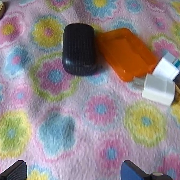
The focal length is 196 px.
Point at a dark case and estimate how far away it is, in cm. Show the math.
Position in the image: (79, 49)
Edge pixels: (62, 49), (96, 49)
Size in the image = 96 - 62 = 34 px
Real size ≈ 4.6 cm
Depth = focal length × real size / size in the image = 196 × 4.6 / 34 = 26.5 cm
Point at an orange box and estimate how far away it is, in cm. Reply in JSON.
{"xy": [126, 53], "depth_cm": 25.0}
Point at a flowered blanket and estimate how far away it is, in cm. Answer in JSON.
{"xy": [25, 115], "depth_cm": 22.5}
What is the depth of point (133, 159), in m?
0.196
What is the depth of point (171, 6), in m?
0.309
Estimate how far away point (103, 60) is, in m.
0.272
